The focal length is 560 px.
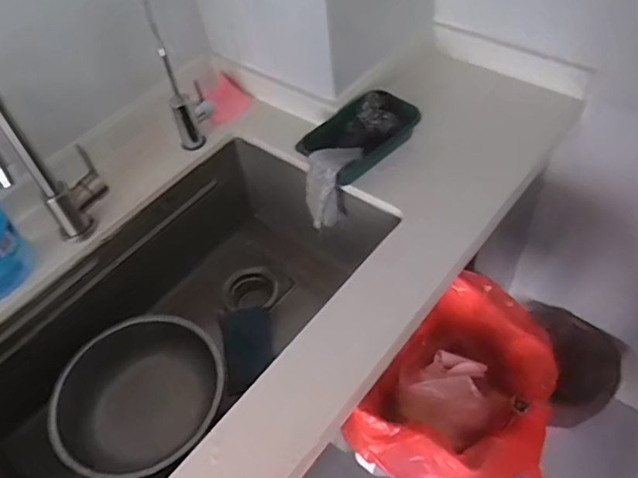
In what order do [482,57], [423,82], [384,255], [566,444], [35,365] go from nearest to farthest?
1. [384,255]
2. [35,365]
3. [482,57]
4. [423,82]
5. [566,444]

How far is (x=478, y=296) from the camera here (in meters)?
0.778

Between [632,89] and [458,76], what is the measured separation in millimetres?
321

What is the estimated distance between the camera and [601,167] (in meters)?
1.141

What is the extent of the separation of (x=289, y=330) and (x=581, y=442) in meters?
0.865

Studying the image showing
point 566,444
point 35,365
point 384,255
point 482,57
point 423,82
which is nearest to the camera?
point 384,255

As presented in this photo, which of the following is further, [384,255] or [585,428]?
[585,428]

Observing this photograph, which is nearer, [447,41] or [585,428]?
[447,41]

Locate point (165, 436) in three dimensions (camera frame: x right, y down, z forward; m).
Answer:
(-0.236, 0.304, 0.853)

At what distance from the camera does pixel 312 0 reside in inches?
31.16

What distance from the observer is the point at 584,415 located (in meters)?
1.274

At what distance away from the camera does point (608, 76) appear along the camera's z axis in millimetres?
909

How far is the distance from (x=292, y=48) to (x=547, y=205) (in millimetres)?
711

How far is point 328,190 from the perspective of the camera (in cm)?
82.3

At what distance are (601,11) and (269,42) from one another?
1.652ft

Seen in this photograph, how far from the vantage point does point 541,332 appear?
76.3cm

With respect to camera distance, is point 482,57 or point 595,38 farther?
point 482,57

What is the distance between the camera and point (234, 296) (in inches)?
41.44

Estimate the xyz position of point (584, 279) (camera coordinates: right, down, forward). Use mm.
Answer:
(677, 103, 1414)

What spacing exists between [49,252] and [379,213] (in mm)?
495

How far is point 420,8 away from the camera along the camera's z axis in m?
1.093

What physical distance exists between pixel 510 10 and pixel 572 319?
2.414ft

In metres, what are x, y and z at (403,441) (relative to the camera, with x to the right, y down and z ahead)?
(0.100, 0.242, 0.663)
